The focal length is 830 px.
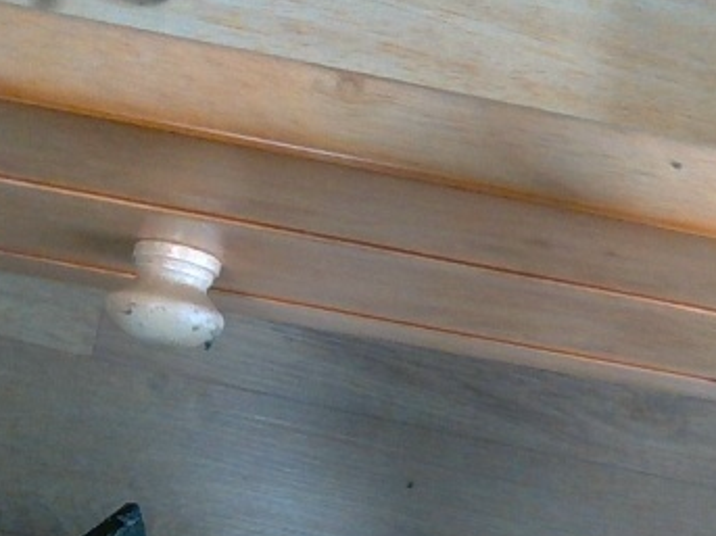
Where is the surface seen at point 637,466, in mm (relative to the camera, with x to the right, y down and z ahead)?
(172, 122, 492)

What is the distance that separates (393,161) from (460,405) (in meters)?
0.400

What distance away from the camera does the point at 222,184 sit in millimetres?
133

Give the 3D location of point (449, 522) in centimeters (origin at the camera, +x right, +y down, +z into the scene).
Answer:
(5.4, 15.1, 48.0)

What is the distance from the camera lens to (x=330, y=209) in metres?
0.135

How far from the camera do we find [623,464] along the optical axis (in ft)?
1.616

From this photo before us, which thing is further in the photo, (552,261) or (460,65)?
(460,65)

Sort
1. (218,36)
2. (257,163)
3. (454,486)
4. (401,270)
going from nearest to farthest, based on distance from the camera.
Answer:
(257,163), (401,270), (218,36), (454,486)

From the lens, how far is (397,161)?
11.4cm

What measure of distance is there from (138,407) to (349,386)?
0.407ft

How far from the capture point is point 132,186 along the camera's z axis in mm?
144

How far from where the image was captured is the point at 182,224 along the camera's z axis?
0.159 meters

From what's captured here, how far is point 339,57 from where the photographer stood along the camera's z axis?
22.9 cm

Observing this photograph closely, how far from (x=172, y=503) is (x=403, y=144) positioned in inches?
16.14

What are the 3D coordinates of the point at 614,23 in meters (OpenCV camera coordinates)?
(0.072, -0.068, 0.235)

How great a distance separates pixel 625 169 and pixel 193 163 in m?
0.062

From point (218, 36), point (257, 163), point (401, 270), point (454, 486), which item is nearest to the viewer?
point (257, 163)

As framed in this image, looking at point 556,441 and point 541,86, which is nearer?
point 541,86

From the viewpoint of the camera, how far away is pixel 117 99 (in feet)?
0.376

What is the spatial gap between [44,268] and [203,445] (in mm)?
276

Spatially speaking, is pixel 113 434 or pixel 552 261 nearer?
pixel 552 261

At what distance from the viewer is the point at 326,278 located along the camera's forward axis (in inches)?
7.16

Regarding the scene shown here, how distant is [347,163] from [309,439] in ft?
1.289
